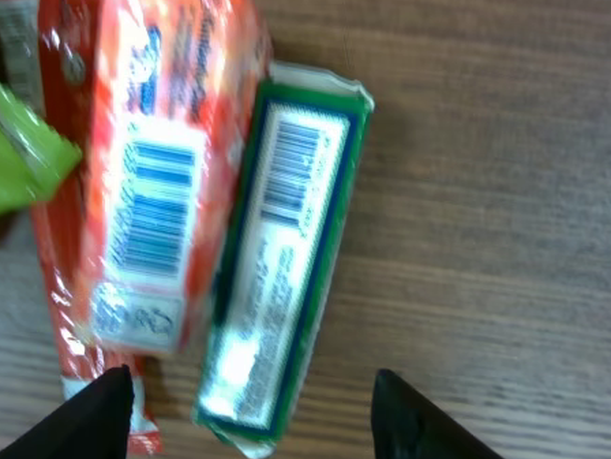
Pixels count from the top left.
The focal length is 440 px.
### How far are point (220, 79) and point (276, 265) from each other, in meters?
0.047

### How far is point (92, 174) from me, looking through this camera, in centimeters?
7.9

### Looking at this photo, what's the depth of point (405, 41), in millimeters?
124

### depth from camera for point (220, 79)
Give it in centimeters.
7.5

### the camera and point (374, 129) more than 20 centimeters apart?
no

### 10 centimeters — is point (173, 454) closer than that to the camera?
no

